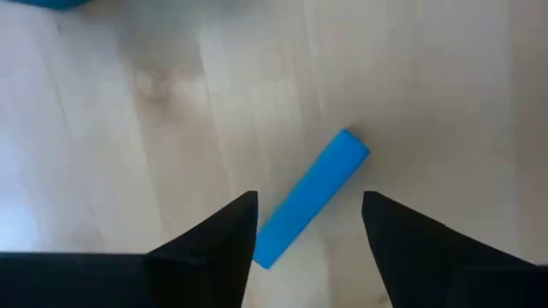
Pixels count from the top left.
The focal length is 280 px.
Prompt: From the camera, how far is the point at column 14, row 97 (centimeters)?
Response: The point at column 14, row 97 sits about 17.1 cm away.

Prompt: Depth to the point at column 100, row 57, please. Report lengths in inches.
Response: 6.2 in, roughly.

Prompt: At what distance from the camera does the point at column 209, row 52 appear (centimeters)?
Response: Its depth is about 14.7 cm.

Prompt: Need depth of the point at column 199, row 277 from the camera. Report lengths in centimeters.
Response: Around 5.0 cm.

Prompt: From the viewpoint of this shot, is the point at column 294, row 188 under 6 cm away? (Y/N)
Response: N

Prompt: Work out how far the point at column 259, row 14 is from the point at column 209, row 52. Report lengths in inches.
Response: Straight line: 1.3 in.

